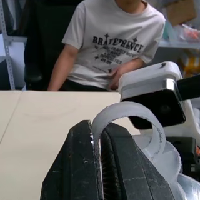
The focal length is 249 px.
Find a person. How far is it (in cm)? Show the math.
Pixel: (122, 27)
Edge pixels: (73, 15), (159, 42)
Apparent size = √((159 - 73)² + (42 - 15)²) = 90 px
Actual size ≈ 43.1 cm
Distance from the camera = focal length · actual size / apparent size = 249 · 43.1 / 90 = 119.2 cm
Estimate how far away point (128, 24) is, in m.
1.092
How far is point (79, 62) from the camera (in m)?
1.191
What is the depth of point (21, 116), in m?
0.614
